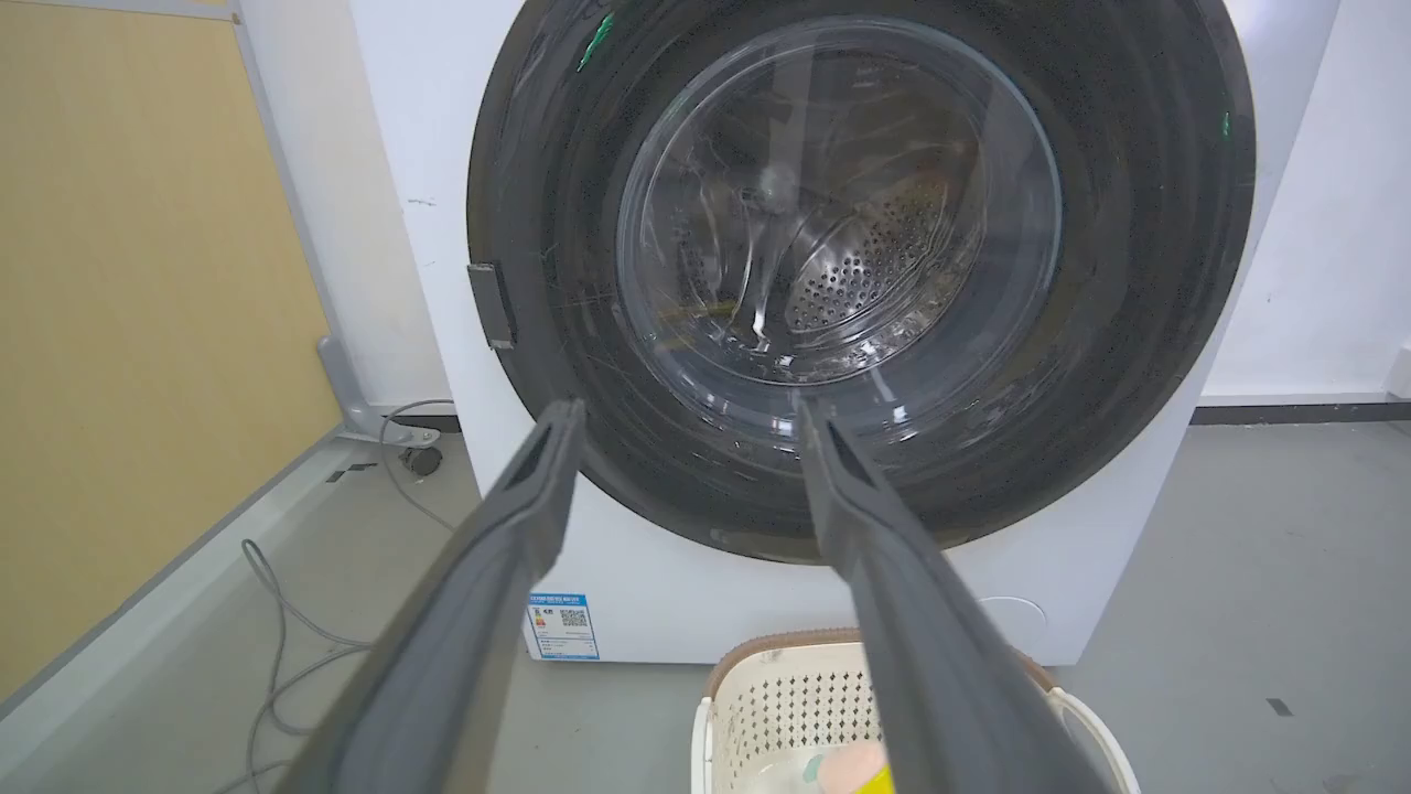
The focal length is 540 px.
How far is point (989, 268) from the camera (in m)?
0.401
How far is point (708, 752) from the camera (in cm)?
40.4
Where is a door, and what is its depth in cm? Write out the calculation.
Position in the image: (1124, 277)
Edges: (473, 281), (1232, 281)
Size in pixels = 1232 − 473 = 759 px
Real size ≈ 48.4 cm
Depth = focal length × real size / size in pixels = 540 × 48.4 / 759 = 34.4 cm
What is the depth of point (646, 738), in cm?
56.0
